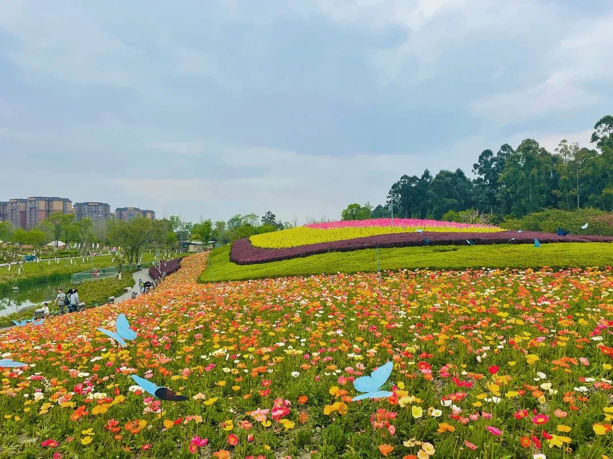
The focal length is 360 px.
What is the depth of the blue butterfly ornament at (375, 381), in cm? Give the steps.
Endpoints: (352, 401), (392, 362)
Physical span ≈ 29.9 cm
Span in pixels = sqrt((392 - 352)^2 + (401 - 362)^2) = 56 px
Distance from the camera = focal length * physical span / span in pixels = 360 * 29.9 / 56 = 192.2 cm
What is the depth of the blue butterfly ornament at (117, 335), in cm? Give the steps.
Endpoints: (98, 331), (124, 314)
Physical span ≈ 26.1 cm
Span in pixels = sqrt((124 - 98)^2 + (331 - 314)^2) = 31 px
Distance from the camera = focal length * physical span / span in pixels = 360 * 26.1 / 31 = 303.1 cm
